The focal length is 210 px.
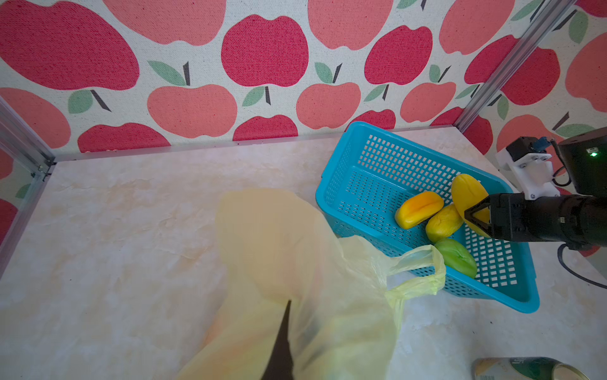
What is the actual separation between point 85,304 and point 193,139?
0.362 meters

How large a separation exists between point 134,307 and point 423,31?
77.5cm

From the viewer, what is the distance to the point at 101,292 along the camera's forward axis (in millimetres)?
327

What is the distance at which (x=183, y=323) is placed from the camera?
0.319 m

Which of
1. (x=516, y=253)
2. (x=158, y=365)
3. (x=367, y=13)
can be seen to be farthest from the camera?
(x=367, y=13)

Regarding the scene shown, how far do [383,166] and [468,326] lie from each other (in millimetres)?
327

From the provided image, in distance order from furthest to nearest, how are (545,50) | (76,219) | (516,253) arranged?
(545,50) > (76,219) > (516,253)

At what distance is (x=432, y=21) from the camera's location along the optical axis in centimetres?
49.4

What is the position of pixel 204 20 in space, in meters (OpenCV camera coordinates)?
(-0.171, -0.277, 0.382)

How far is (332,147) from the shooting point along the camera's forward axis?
592mm

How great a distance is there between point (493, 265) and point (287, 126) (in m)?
0.529

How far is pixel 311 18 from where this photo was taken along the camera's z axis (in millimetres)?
426

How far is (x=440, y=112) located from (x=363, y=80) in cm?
35.0

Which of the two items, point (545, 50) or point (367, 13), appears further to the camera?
point (545, 50)

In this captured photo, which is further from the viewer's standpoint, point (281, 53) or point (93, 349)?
point (281, 53)

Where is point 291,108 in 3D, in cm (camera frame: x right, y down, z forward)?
(-2.0, -19.1, 56.0)

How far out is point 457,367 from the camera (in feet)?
1.093

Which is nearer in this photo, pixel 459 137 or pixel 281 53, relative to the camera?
pixel 281 53

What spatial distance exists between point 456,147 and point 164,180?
82.3 centimetres

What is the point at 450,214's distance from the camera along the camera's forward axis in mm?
426

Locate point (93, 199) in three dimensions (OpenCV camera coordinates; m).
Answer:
(-0.401, 0.025, 0.412)

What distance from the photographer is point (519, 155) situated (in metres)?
0.319

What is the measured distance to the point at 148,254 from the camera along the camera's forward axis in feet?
1.209
